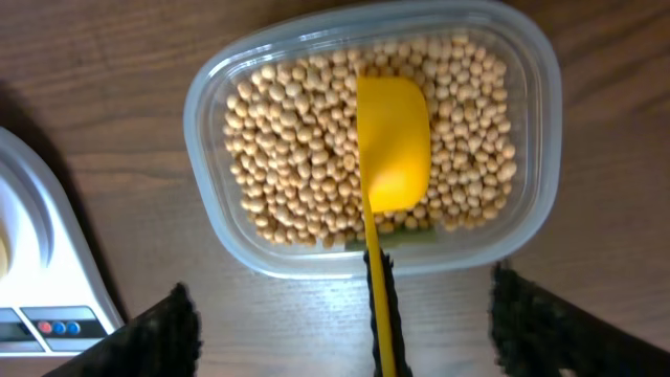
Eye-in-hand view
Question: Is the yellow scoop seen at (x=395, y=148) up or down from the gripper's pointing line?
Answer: Up

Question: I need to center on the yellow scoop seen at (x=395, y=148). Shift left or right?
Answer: Right

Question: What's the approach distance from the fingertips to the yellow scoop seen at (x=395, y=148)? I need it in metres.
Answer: 0.068m

